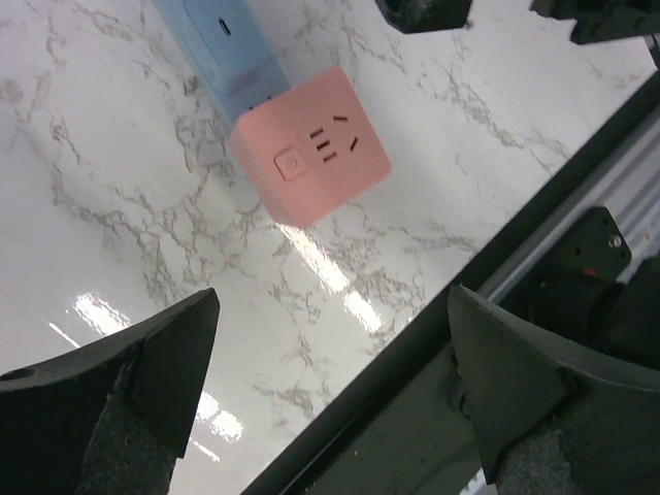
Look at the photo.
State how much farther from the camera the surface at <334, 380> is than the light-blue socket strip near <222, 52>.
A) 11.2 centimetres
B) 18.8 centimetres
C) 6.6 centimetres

A

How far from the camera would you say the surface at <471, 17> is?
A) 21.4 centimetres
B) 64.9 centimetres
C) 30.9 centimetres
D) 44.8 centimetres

C

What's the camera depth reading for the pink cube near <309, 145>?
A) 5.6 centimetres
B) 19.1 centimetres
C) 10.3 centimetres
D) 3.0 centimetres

B

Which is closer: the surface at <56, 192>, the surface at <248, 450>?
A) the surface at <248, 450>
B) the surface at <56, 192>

B

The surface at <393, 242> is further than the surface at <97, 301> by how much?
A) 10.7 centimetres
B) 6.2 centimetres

B

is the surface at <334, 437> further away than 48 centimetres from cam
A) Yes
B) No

B

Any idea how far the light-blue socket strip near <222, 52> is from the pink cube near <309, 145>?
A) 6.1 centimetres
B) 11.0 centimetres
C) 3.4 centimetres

A

